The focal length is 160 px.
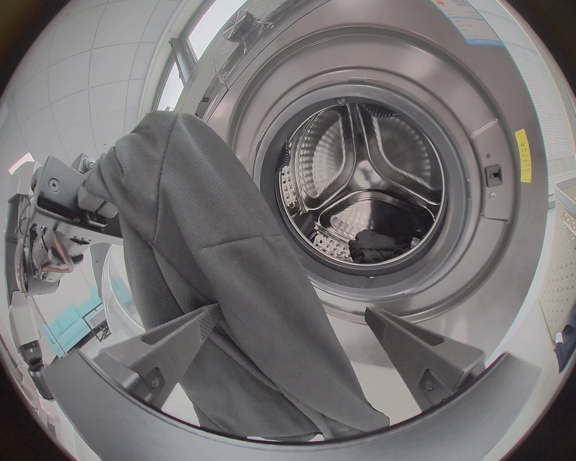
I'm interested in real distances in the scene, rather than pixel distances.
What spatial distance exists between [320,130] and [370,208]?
28.5cm

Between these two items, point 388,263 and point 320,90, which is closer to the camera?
point 320,90

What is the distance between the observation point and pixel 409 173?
34.1cm

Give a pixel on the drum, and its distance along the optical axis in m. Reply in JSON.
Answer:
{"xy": [360, 173], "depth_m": 0.412}

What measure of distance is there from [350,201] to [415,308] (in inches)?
14.18

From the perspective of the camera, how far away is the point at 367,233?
35.6cm

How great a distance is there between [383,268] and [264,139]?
11.96 inches

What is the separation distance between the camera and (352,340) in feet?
1.031

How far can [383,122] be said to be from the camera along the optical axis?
32.5 centimetres

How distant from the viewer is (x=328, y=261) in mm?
334

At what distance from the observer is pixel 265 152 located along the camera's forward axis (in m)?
0.226

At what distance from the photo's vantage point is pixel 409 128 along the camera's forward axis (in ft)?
0.963

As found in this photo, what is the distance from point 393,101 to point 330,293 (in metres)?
0.314

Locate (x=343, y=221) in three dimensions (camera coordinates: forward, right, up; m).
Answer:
(0.528, 0.196, 0.031)

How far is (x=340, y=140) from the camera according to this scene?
410mm

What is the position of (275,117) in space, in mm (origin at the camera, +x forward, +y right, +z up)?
(189, -18, 158)

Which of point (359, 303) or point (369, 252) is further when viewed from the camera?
point (369, 252)

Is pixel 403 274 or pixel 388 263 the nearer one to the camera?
pixel 403 274
